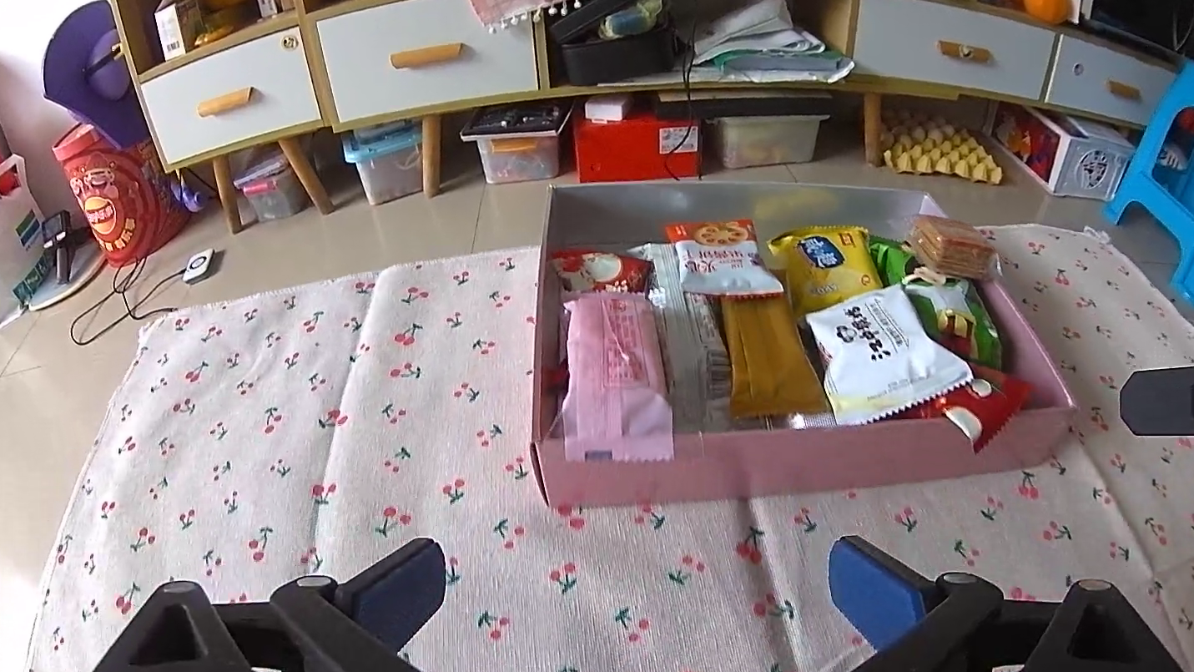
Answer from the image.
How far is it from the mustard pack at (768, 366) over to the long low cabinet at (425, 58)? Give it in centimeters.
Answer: Looks like 89.2 cm.
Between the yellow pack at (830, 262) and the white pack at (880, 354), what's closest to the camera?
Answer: It looks like the white pack is nearer.
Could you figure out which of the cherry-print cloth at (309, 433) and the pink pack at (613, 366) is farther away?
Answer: Farther: the cherry-print cloth
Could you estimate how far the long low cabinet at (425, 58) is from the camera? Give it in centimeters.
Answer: It's 85.8 cm away.
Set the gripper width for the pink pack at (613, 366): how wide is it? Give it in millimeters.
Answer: About 35 mm across.
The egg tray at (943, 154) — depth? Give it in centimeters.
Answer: About 113.1 cm.
